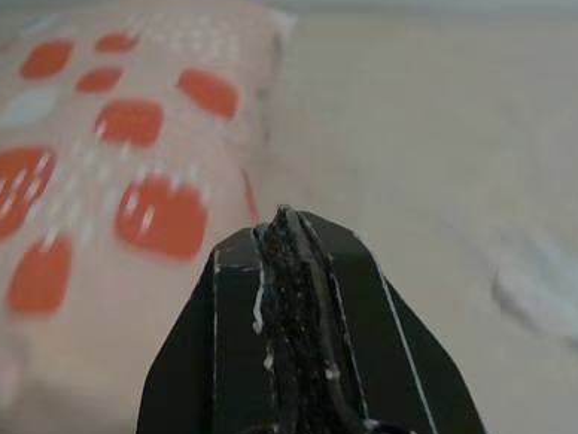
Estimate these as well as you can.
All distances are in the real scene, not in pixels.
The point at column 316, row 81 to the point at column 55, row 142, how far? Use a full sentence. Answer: As the crow flies, the point at column 316, row 81 to the point at column 55, row 142 is 47.6 cm.
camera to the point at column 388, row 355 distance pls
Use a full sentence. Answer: From where the picture was taken, the point at column 388, row 355 is about 6.9 cm away.
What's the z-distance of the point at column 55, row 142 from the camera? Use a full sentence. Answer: The point at column 55, row 142 is at a depth of 45.2 cm.
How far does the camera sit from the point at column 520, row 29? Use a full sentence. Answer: The point at column 520, row 29 appears at a camera distance of 99.7 cm.
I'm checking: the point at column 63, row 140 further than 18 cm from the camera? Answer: yep
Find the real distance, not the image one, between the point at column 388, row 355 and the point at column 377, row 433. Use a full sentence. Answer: Between the point at column 388, row 355 and the point at column 377, row 433, the distance is 0.9 cm.
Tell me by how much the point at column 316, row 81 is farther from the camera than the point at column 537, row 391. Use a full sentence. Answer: Relative to the point at column 537, row 391, the point at column 316, row 81 is further back by 34.6 cm.
